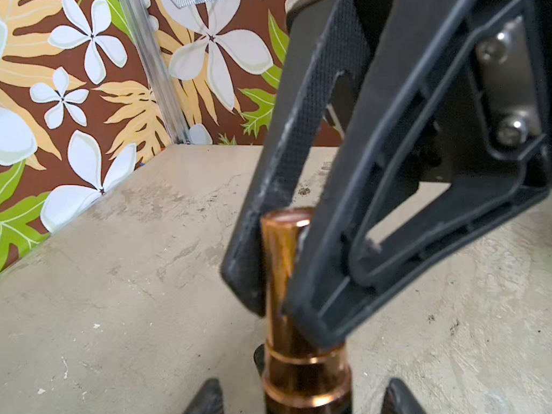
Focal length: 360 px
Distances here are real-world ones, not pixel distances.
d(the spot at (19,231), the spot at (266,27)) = 519 millimetres
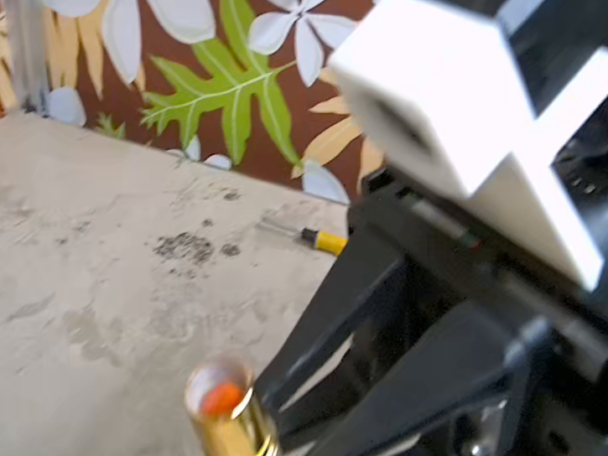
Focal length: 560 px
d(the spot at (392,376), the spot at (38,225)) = 493 millimetres
